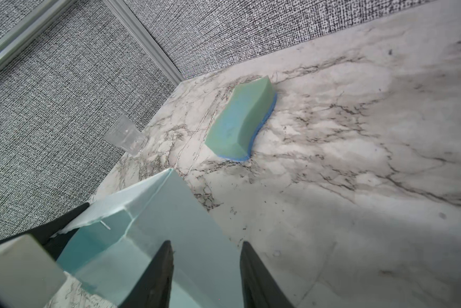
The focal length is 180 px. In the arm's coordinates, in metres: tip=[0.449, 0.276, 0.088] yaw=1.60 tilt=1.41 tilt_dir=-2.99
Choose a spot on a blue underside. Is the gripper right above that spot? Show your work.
Blue underside: pixel (272, 106)
Spot straight below the gripper: (264, 289)
Gap right in the picture ≈ 0.070 m
Gap up in the picture ≈ 0.176 m
Picture right, in the arm's axes = (cos(yaw), sin(yaw)) = (cos(1.60), sin(1.60)) = (-0.029, 1.000)
Picture up, in the arm's axes = (-sin(yaw), cos(yaw)) = (-1.000, -0.029)
Move = gap right · picture right + gap up · picture up = 0.070 · (-0.029, 1.000) + 0.176 · (-1.000, -0.029) = (-0.178, 0.065) m
New position = tip + move = (0.449, 0.276) + (-0.178, 0.065) = (0.271, 0.341) m
Length of the move = √((-0.178)² + 0.065²) = 0.189 m
Lined up (within 0.02 m)? 0.189 ≥ 0.02, so no
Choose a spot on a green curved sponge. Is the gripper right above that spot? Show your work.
Green curved sponge: pixel (244, 115)
Spot straight below the gripper: (264, 289)
Gap right in the picture ≈ 0.036 m (measured parallel to the ground, though from here the point appears left of the landing spot)
Gap up in the picture ≈ 0.153 m
Picture right, in the arm's axes = (cos(yaw), sin(yaw)) = (cos(1.60), sin(1.60)) = (-0.029, 1.000)
Picture up, in the arm's axes = (-sin(yaw), cos(yaw)) = (-1.000, -0.029)
Move = gap right · picture right + gap up · picture up = 0.036 · (-0.029, 1.000) + 0.153 · (-1.000, -0.029) = (-0.154, 0.032) m
New position = tip + move = (0.449, 0.276) + (-0.154, 0.032) = (0.295, 0.308) m
Length of the move = √((-0.154)² + 0.032²) = 0.157 m
Lined up (within 0.02 m)? 0.157 ≥ 0.02, so no
